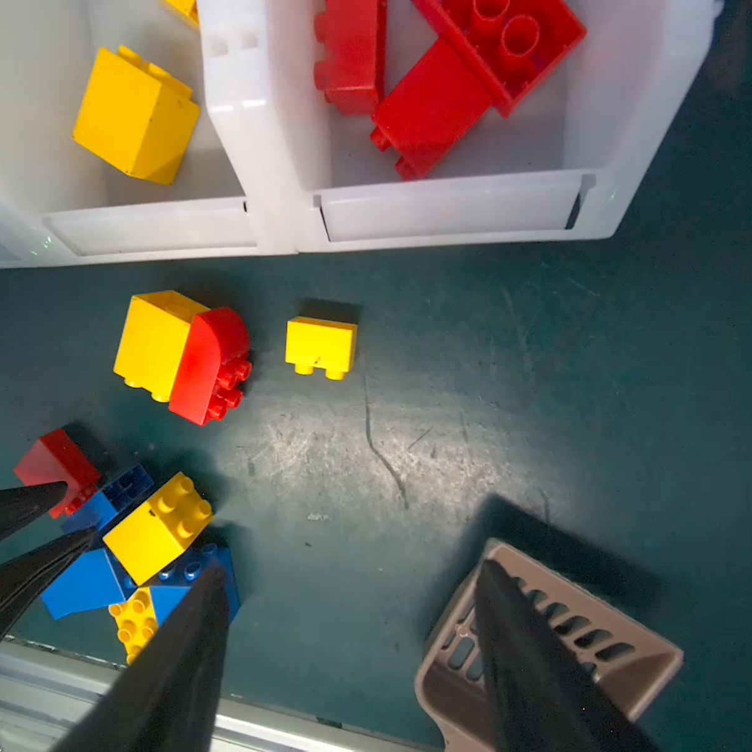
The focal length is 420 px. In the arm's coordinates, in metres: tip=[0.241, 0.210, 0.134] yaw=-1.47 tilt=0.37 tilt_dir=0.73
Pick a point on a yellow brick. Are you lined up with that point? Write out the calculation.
Yellow brick: pixel (321, 343)
Going straight down, the gripper lands at: (392, 416)
Offset right in the picture ≈ -0.033 m
Offset up in the picture ≈ 0.037 m
Picture right, in the arm's axes = (cos(yaw), sin(yaw)) = (cos(-1.47), sin(-1.47)) = (0.101, -0.995)
Picture up, in the arm's axes = (-sin(yaw), cos(yaw)) = (0.995, 0.101)
Move = offset right * picture right + offset up * picture up = -0.033 * (0.101, -0.995) + 0.037 * (0.995, 0.101) = (0.033, 0.037) m
Target = tip + move = (0.241, 0.210) + (0.033, 0.037) = (0.274, 0.247) m
Length of the move = sqrt(0.033^2 + 0.037^2) = 0.050 m
Lined up (within 0.02 m)? 0.050 >= 0.02, so no
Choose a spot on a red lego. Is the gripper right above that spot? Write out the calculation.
Red lego: pixel (212, 369)
Going straight down, the gripper lands at: (392, 416)
Offset right in the picture ≈ -0.082 m
Offset up in the picture ≈ 0.025 m
Picture right, in the arm's axes = (cos(yaw), sin(yaw)) = (cos(-1.47), sin(-1.47)) = (0.101, -0.995)
Picture up, in the arm's axes = (-sin(yaw), cos(yaw)) = (0.995, 0.101)
Move = offset right * picture right + offset up * picture up = -0.082 * (0.101, -0.995) + 0.025 * (0.995, 0.101) = (0.017, 0.084) m
Target = tip + move = (0.241, 0.210) + (0.017, 0.084) = (0.258, 0.294) m
Length of the move = sqrt(0.017^2 + 0.084^2) = 0.086 m
Lined up (within 0.02 m)? 0.086 >= 0.02, so no
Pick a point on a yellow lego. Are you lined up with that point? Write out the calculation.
Yellow lego: pixel (136, 118)
Going straight down, the gripper lands at: (392, 416)
Offset right in the picture ≈ -0.108 m
Offset up in the picture ≈ 0.127 m
Picture right, in the arm's axes = (cos(yaw), sin(yaw)) = (cos(-1.47), sin(-1.47)) = (0.101, -0.995)
Picture up, in the arm's axes = (-sin(yaw), cos(yaw)) = (0.995, 0.101)
Move = offset right * picture right + offset up * picture up = -0.108 * (0.101, -0.995) + 0.127 * (0.995, 0.101) = (0.115, 0.120) m
Target = tip + move = (0.241, 0.210) + (0.115, 0.120) = (0.356, 0.330) m
Length of the move = sqrt(0.115^2 + 0.120^2) = 0.166 m
Lined up (within 0.02 m)? 0.166 >= 0.02, so no
